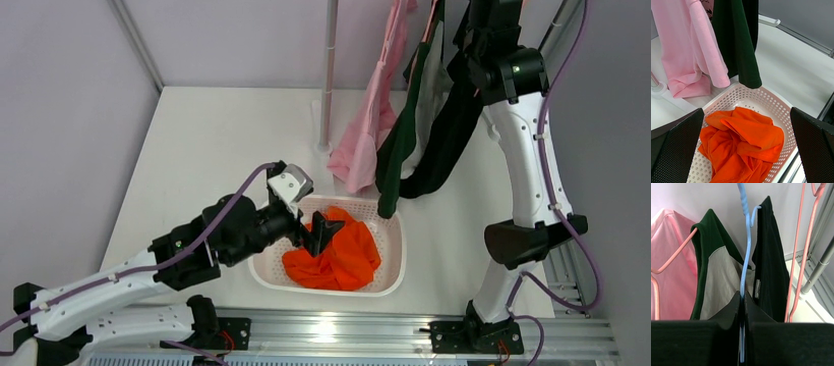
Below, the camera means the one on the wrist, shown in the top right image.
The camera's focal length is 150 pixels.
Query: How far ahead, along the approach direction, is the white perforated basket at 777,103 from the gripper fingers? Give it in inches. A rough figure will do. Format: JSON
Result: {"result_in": 7}
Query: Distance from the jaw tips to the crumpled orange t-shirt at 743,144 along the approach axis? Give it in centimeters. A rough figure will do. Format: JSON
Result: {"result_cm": 4}
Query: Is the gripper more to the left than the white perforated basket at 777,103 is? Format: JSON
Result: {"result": true}
